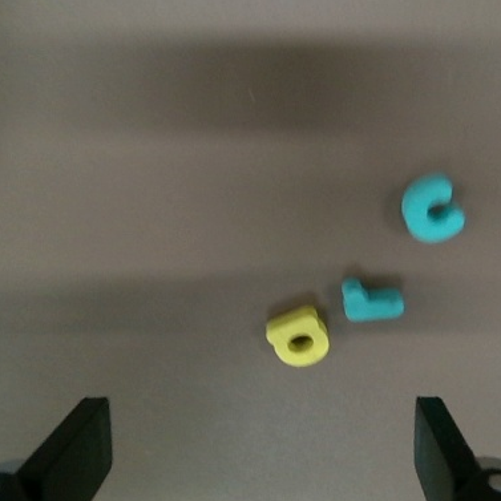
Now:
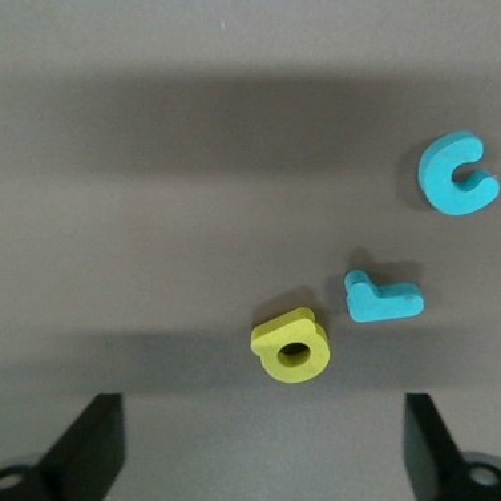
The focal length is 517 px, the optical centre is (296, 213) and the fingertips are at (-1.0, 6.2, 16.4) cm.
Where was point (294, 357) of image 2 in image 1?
[301, 346]
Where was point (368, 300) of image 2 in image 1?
[360, 303]
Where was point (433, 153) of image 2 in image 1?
[414, 188]
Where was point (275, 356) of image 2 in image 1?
[285, 345]
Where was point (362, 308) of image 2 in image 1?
[355, 309]
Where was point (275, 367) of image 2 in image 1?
[285, 353]
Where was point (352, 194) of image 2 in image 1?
[349, 220]
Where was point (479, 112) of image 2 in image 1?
[450, 159]
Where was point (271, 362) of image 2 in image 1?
[282, 349]
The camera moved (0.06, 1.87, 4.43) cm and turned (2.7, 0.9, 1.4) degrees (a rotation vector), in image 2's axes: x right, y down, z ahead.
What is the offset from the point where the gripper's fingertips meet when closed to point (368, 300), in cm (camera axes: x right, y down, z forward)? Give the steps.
Match in image 1: (360, 303)
Lens distortion: small
With the camera's turn undone = (360, 303) rotated by (-2.7, -0.9, -1.4) degrees = (355, 327)
Parallax in y = 327 - 300 = 27 px
Pixels from centre = 327 - 213 = 114 px
Depth = (focal length * move down - pixels from centre * move ahead) / parallax = (517 * 1.87 - 114 * 4.43) / 27 = (966.79 - 505.02) / 27 = 461.77 / 27 = 17.1 cm
Right of the camera = (x - centre x) * depth / focal length = (368 - 296) * 17.1 / 517 = 2.4 cm
Down from the camera = (y - centre y) * depth / focal length = (300 - 213) * 17.1 / 517 = 2.9 cm
Offset = (right, down, depth) - fingertips = (2.4, 2.9, 17.1) - (-1.0, 6.2, 16.4) = (3.4, -3.3, 0.7) cm
Between the fingers? no
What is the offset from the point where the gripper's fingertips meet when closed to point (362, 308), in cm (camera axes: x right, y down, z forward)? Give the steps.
Match in image 1: (355, 309)
Lens distortion: small
With the camera's turn undone = (355, 309) rotated by (-2.7, -0.9, -1.4) degrees = (350, 333)
Parallax in y = 333 - 308 = 25 px
Pixels from centre = 333 - 213 = 120 px
Depth = (focal length * move down - pixels from centre * move ahead) / parallax = (517 * 1.87 - 120 * 4.43) / 25 = (966.79 - 531.6) / 25 = 435.19 / 25 = 17.4 cm
Right of the camera = (x - centre x) * depth / focal length = (362 - 296) * 17.4 / 517 = 2.2 cm
Down from the camera = (y - centre y) * depth / focal length = (308 - 213) * 17.4 / 517 = 3.2 cm
Offset = (right, down, depth) - fingertips = (2.2, 3.2, 17.4) - (-1.0, 6.2, 16.4) = (3.2, -3.0, 1.0) cm
Between the fingers? no
